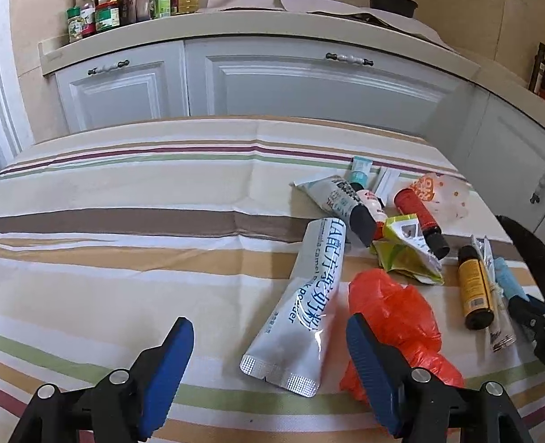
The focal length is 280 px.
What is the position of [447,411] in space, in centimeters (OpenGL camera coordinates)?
(4.9, -5.1, -5.1)

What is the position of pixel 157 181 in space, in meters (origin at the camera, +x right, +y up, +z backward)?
(-0.114, 0.042, -0.256)

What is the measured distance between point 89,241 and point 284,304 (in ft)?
0.554

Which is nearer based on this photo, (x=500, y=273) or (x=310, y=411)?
(x=310, y=411)

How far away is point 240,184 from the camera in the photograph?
256mm

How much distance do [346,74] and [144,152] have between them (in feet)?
1.758

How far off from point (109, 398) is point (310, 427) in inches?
3.84

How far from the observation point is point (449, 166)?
0.340 meters

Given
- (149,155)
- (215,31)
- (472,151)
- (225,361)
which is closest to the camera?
(225,361)

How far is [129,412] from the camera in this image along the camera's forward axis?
0.057 m

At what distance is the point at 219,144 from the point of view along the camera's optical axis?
321mm

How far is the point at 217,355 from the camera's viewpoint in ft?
0.440

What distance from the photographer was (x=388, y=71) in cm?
58.9

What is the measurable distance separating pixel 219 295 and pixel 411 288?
0.371 feet

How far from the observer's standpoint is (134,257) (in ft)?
0.596

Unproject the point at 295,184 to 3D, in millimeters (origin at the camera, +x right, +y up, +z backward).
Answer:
(21, 35, -260)

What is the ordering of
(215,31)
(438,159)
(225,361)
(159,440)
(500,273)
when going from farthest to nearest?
(215,31), (438,159), (500,273), (225,361), (159,440)

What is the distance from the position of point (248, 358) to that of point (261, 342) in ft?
0.035

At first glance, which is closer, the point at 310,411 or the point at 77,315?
the point at 310,411

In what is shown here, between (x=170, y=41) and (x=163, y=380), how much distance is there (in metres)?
0.686

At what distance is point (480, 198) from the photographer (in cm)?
28.4

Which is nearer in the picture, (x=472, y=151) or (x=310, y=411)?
(x=310, y=411)

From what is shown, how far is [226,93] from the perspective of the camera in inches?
25.01
